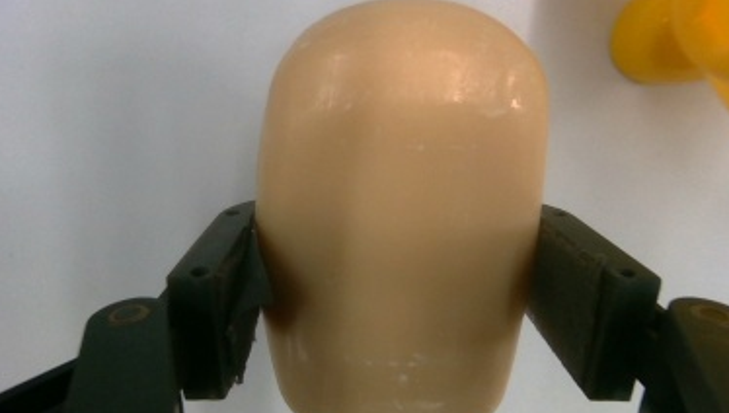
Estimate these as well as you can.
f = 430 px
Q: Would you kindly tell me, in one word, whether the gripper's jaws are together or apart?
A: Apart
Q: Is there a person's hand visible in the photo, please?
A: No, there isn't.
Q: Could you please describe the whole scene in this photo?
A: A smooth, glossy tan object with rounded corners sits between the two dark jaws of a gripper. The background is a plain, pale surface. Part of a shiny yellow-orange item shows in the upper right corner.
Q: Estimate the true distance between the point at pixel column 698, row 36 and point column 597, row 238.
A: ~5.6 centimeters
